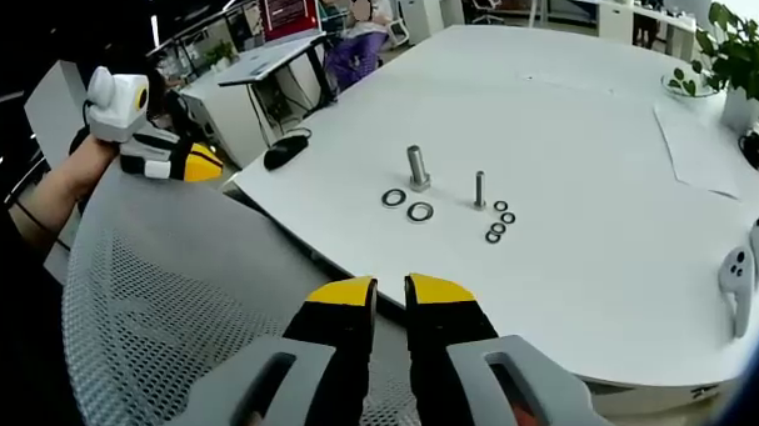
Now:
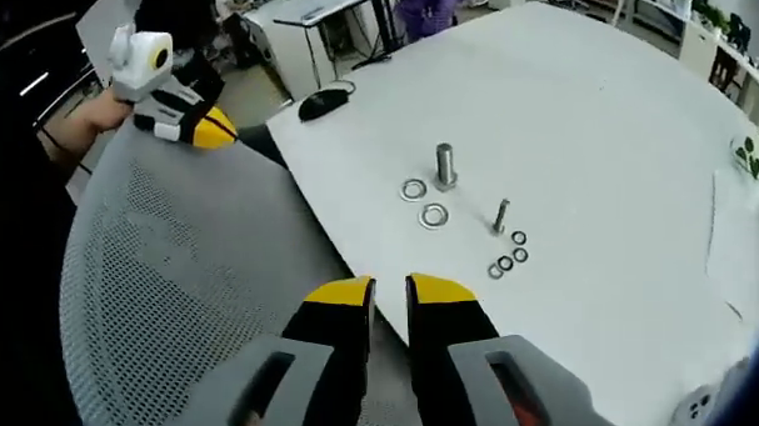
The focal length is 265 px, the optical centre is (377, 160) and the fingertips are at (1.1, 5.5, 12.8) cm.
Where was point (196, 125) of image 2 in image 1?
[186, 159]
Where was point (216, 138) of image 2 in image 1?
[207, 170]
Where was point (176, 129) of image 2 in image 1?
[167, 165]
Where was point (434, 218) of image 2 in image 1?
[420, 214]
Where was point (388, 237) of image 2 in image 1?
[382, 241]
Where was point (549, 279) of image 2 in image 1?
[539, 233]
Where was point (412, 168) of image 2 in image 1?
[386, 179]
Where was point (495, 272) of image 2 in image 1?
[492, 238]
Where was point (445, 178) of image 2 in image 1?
[419, 178]
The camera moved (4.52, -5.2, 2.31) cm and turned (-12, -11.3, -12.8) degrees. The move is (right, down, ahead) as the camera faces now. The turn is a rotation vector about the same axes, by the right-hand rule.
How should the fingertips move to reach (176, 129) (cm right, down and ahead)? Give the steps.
Same point in image 1: (167, 165)
Lens distortion: large, but it has little effect on this depth
Without the rotation = (167, 165) rotated by (12, 11.3, 12.8) degrees = (245, 74)
Shift in x = 245 - 176 = 69 px
Pixels from centre = 245 - 377 = -132 px
Depth = (focal length × move right - pixels from centre × move ahead) / shift = (265 × 4.52 - (-132) × 2.31) / 69 = (1197.8 - (-304.92)) / 69 = 1502.72 / 69 = 21.8 cm
Right of the camera ≈ -21.1 cm
Down from the camera ≈ -3.3 cm
Offset = (right, down, depth) - fingertips = (-21.1, -3.3, 21.8) - (1.1, 5.5, 12.8) = (-22.2, -8.8, 9.0) cm
Would closing now pinch that exact spot? no
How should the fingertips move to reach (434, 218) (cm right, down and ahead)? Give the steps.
Same point in image 1: (420, 214)
Lens distortion: small
Without the rotation = (420, 214) rotated by (12, 11.3, 12.8) degrees = (467, 174)
Shift in y = 174 - 218 = -44 px
Pixels from centre = 174 - 160 = 14 px
Depth = (focal length × move down - pixels from centre × move ahead) / shift = (265 × (-5.2) - 14 × 2.31) / (-44) = (-1378 - 32.34) / (-44) = -1410.34 / (-44) = 32.1 cm
Right of the camera ≈ 7.1 cm
Down from the camera ≈ 7.2 cm
Offset = (right, down, depth) - fingertips = (7.1, 7.2, 32.1) - (1.1, 5.5, 12.8) = (6.0, 1.7, 19.3) cm
Would closing now pinch that exact spot? no
